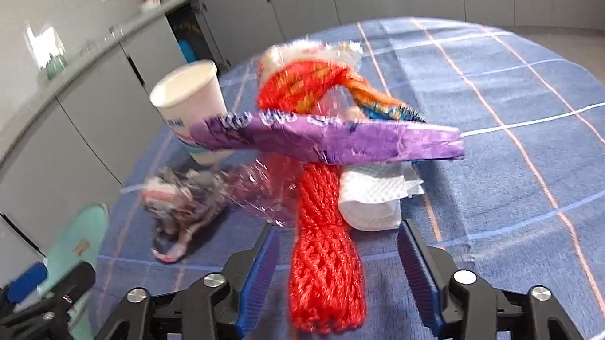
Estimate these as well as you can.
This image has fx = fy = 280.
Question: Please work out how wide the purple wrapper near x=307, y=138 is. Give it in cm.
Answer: approx. 2.8 cm

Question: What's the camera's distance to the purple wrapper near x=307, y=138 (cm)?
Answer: approx. 17.0 cm

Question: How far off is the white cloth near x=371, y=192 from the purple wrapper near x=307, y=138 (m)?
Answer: approx. 0.052 m

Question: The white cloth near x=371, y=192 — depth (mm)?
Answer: approx. 156 mm

